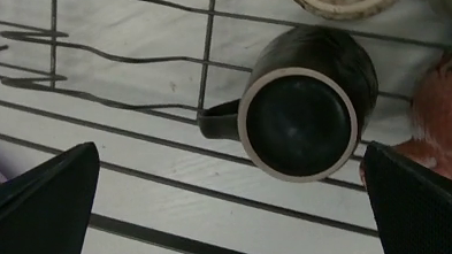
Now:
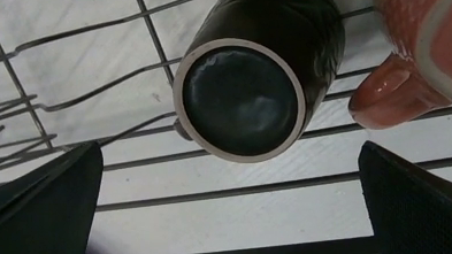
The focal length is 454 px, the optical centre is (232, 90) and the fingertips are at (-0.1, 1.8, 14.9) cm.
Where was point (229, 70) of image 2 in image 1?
[306, 98]
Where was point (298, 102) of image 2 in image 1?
[347, 148]
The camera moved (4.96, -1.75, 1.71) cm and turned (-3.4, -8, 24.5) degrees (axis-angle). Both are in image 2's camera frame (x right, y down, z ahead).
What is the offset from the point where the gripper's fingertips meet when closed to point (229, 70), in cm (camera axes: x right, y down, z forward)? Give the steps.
Same point in image 1: (306, 98)
Lens distortion: small
Corrected for the turn = (306, 98) rotated by (3.4, 8, -24.5) degrees = (362, 25)
Disparity in x = 362 - 229 = 133 px
Pixels from centre = 362 - 232 = 130 px
Depth = (focal length × move right - pixels from centre × move ahead) / disparity = (454 × 4.96 - 130 × 1.71) / 133 = (2251.84 - 222.3) / 133 = 2029.54 / 133 = 15.3 cm
Right of the camera = (x - centre x) × depth / focal length = (229 - 232) × 15.3 / 454 = -0.1 cm
Down from the camera = (y - centre y) × depth / focal length = (70 - 90) × 15.3 / 454 = -0.7 cm
From the fingertips = (right, down, depth) - fingertips = (-0.1, -0.7, 15.3) - (-0.1, 1.8, 14.9) = (0.0, -2.5, 0.4) cm
Between the fingers? no
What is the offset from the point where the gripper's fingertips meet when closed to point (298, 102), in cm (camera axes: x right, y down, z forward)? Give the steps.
Same point in image 1: (347, 148)
Lens distortion: small
Corrected for the turn = (347, 148) rotated by (3.4, 8, -24.5) degrees = (424, 55)
Disparity in x = 424 - 298 = 126 px
Pixels from centre = 424 - 232 = 192 px
Depth = (focal length × move right - pixels from centre × move ahead) / disparity = (454 × 4.96 - 192 × 1.71) / 126 = (2251.84 - 328.32) / 126 = 1923.52 / 126 = 15.3 cm
Right of the camera = (x - centre x) × depth / focal length = (298 - 232) × 15.3 / 454 = 2.2 cm
Down from the camera = (y - centre y) × depth / focal length = (102 - 90) × 15.3 / 454 = 0.4 cm
From the fingertips = (right, down, depth) - fingertips = (2.2, 0.4, 15.3) - (-0.1, 1.8, 14.9) = (2.3, -1.4, 0.4) cm
Between the fingers? maybe
